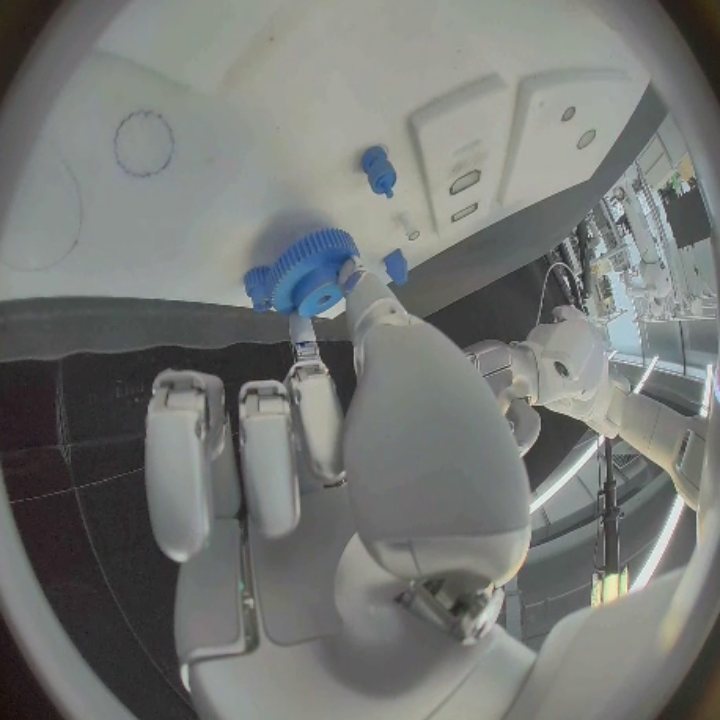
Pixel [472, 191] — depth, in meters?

0.13 meters or so.

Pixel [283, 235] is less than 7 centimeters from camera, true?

Nope.

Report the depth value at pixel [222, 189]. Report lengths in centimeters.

Close to 7 centimeters.

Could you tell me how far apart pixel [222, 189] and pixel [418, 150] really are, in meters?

~0.10 meters

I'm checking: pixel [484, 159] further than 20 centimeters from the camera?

Nope.

